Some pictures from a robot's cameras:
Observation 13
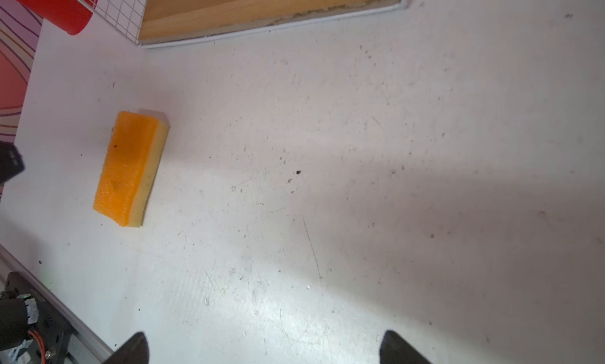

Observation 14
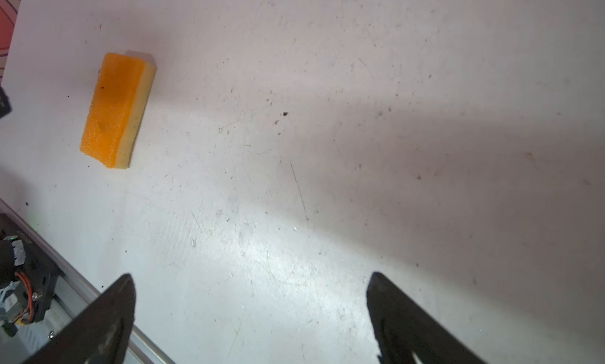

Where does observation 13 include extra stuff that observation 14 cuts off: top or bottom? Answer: top
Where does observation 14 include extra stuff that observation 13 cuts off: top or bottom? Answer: bottom
